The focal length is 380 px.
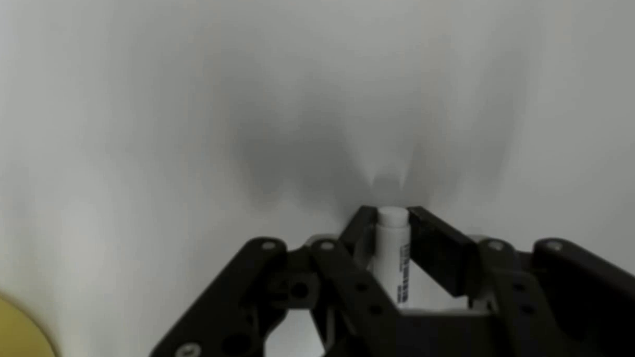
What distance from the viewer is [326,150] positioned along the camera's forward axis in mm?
165

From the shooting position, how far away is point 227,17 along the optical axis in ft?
0.51

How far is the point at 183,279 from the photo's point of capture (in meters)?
0.17

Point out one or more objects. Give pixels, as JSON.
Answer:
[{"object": "marker", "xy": [392, 258]}]

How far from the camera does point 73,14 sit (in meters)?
0.15

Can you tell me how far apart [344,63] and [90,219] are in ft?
0.42

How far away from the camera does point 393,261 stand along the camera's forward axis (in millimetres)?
150

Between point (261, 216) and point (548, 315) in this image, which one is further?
point (261, 216)

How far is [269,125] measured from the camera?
0.533 feet

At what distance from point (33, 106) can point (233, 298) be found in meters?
0.13

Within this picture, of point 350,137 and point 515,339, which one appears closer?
point 515,339

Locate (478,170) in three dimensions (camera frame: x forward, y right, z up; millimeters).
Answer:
(168, 71, 4)

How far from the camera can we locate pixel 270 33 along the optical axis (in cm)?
15.6

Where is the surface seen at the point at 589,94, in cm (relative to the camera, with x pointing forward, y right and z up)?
(16.4, 11.7, 3.6)

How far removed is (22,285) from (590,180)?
0.847 ft

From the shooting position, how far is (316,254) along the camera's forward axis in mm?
118

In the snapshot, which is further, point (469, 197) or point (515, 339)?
point (469, 197)

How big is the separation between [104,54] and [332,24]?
0.09 metres
